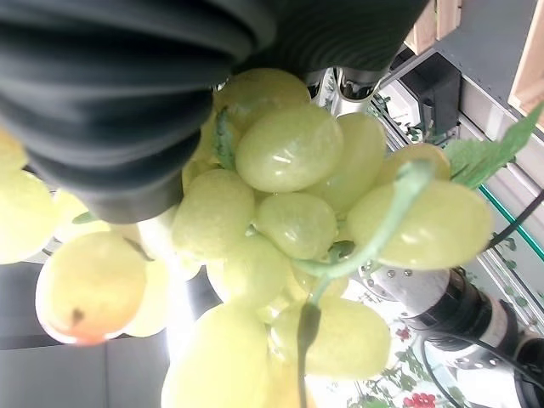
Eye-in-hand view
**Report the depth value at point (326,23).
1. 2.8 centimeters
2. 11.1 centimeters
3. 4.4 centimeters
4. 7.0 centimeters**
4. 7.0 centimeters

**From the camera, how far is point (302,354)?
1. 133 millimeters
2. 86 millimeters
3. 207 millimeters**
2. 86 millimeters

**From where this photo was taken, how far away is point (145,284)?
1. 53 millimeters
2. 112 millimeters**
2. 112 millimeters

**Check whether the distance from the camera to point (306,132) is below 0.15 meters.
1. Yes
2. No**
1. Yes

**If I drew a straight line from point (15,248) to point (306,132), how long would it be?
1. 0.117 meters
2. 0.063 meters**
1. 0.117 meters

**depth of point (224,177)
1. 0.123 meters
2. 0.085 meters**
2. 0.085 meters

